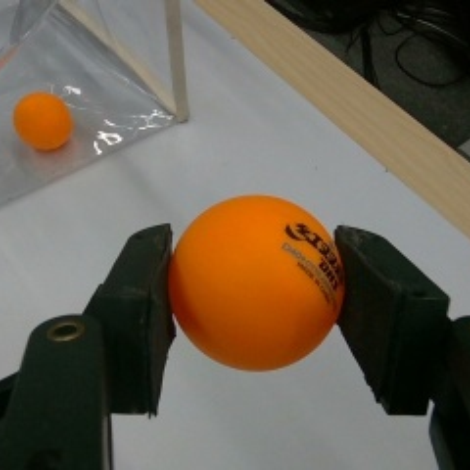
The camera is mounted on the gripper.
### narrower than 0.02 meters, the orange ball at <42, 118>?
nope

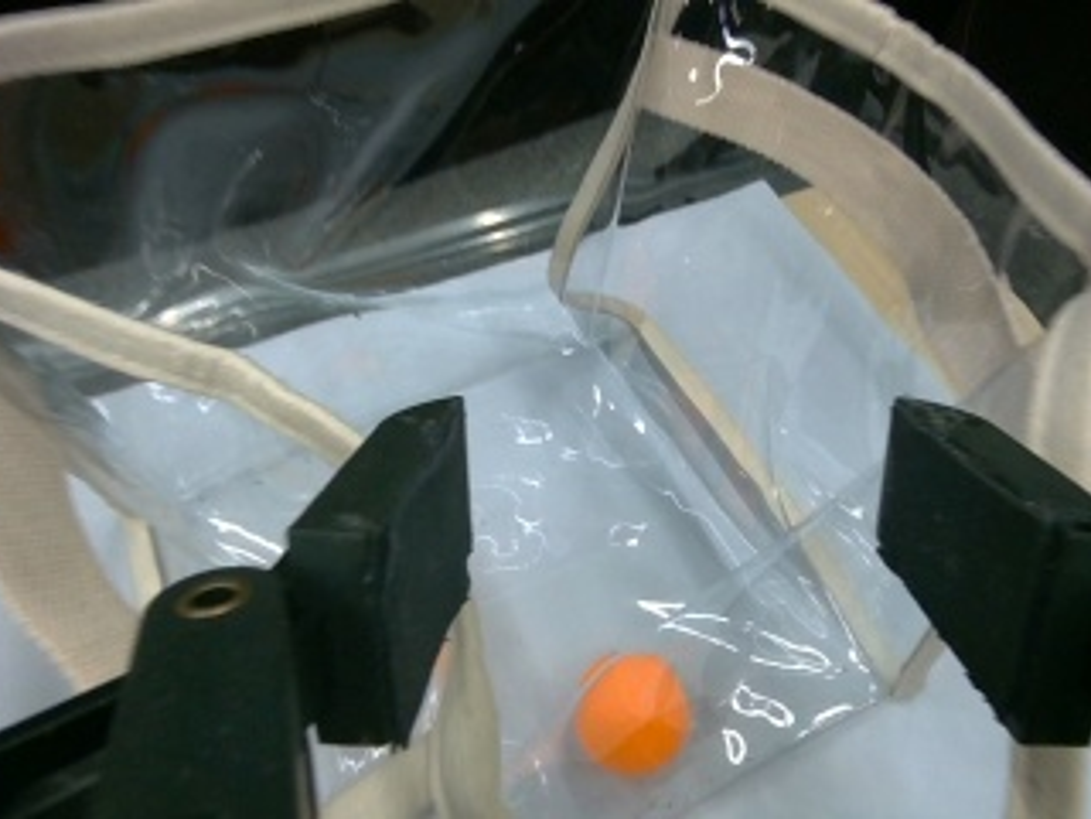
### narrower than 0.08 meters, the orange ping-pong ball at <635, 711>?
yep

